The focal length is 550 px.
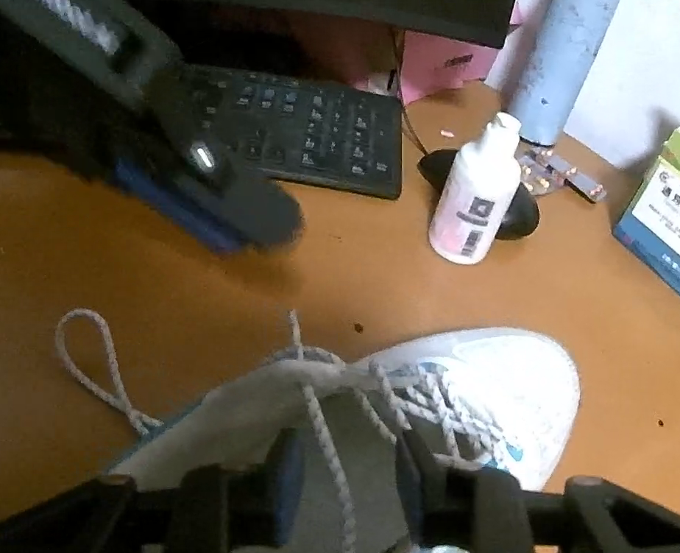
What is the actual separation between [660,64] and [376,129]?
33.1cm

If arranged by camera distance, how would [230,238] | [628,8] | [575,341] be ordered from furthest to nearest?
1. [628,8]
2. [575,341]
3. [230,238]

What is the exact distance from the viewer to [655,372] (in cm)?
35.0

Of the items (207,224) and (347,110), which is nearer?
(207,224)

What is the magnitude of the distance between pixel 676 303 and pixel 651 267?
0.041m

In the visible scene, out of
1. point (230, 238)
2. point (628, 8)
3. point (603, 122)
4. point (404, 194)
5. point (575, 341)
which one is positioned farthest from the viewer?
point (603, 122)

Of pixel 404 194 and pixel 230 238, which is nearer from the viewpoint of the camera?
pixel 230 238

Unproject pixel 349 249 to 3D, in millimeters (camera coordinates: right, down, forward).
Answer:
(7, -18, 378)

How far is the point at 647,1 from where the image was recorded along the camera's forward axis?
0.463 m

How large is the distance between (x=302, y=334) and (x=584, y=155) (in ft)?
1.374

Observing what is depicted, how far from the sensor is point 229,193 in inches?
5.91

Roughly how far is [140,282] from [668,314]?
404mm

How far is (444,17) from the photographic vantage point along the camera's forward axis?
1.294ft

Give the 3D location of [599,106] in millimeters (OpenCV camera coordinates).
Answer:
(295, -199, 560)

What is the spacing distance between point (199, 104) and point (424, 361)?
0.307 meters

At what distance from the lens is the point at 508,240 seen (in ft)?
1.377

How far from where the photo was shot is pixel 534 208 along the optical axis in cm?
41.7

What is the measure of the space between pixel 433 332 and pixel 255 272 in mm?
118

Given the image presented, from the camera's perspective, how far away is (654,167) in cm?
39.9

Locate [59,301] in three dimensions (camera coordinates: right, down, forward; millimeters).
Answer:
(-171, 13, 304)

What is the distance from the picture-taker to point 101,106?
0.111 metres

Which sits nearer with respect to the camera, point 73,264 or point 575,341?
point 73,264

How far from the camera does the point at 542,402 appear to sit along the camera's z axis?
0.243 meters
